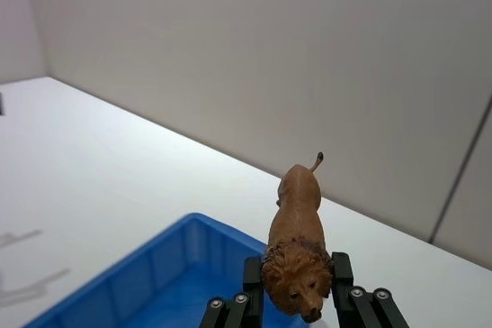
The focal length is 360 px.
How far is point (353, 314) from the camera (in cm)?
13.9
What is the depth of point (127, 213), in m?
0.500
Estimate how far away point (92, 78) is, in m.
0.798
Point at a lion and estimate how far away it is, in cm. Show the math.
Pixel: (300, 229)
Endpoints: (268, 237), (324, 237)
Size in pixels = 324 - 268 = 56 px
True size ≈ 2.6 cm
Distance = focal length × true size / size in pixels = 360 × 2.6 / 56 = 16.7 cm
